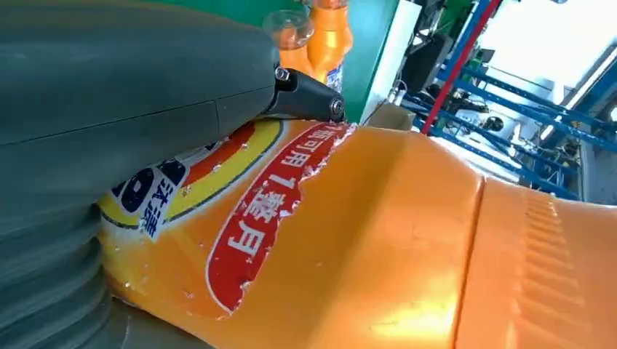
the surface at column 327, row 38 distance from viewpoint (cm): 41.9
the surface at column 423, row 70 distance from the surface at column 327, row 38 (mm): 819
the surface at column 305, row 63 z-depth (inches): 15.5
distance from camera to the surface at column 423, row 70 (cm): 111.8
